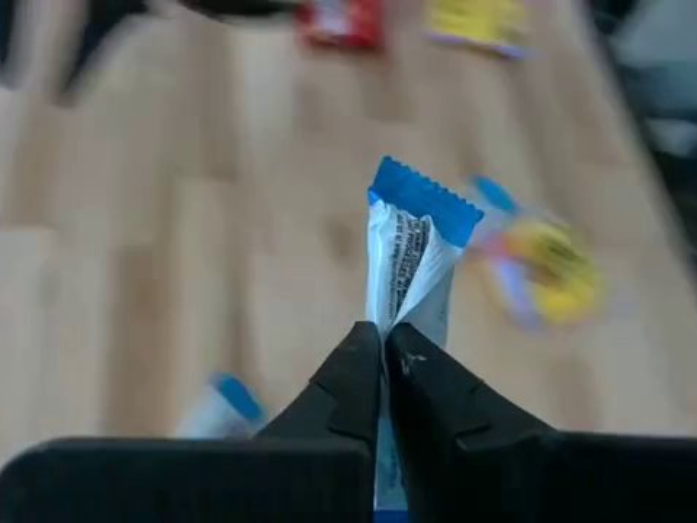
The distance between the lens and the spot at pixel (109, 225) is 31 cm.
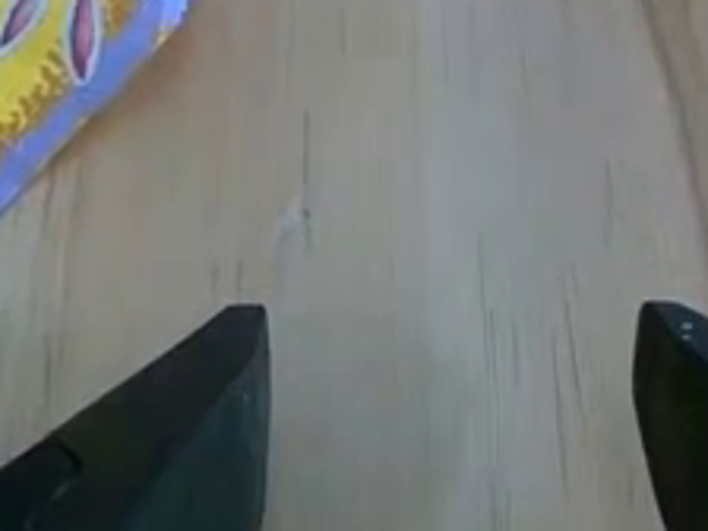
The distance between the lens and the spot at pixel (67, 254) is 13 cm.
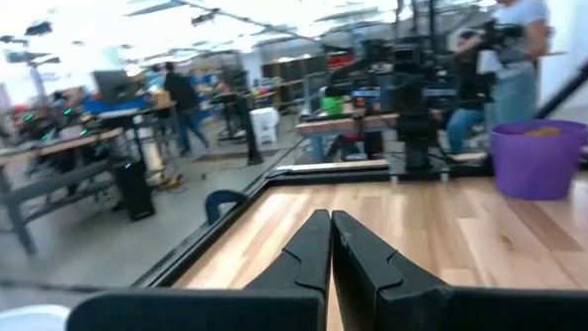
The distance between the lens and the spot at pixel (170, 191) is 410 cm.
